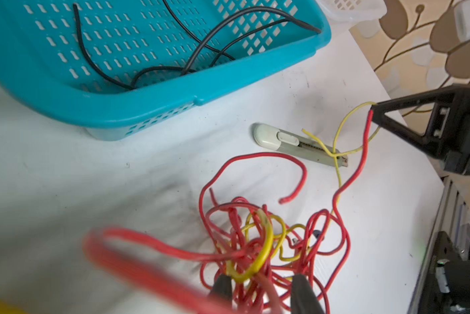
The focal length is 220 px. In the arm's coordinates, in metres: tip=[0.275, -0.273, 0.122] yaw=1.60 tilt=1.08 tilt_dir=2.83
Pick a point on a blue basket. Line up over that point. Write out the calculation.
Blue basket: pixel (35, 33)
Going straight down, the gripper lands at: (260, 289)
Offset right in the image ≈ -0.151 m
Offset up in the image ≈ 0.170 m
Image right, in the arm's axes = (cos(yaw), sin(yaw)) = (cos(1.60), sin(1.60)) = (-0.029, 1.000)
Image up, in the arm's axes = (-sin(yaw), cos(yaw)) = (-1.000, -0.029)
Move = offset right * image right + offset up * image up = -0.151 * (-0.029, 1.000) + 0.170 * (-1.000, -0.029) = (-0.166, -0.156) m
Target = tip + move = (0.275, -0.273) + (-0.166, -0.156) = (0.109, -0.429) m
Distance to move = sqrt((-0.166)^2 + (-0.156)^2) = 0.228 m
Lined up before the move (within 0.02 m)? 0.228 >= 0.02, so no
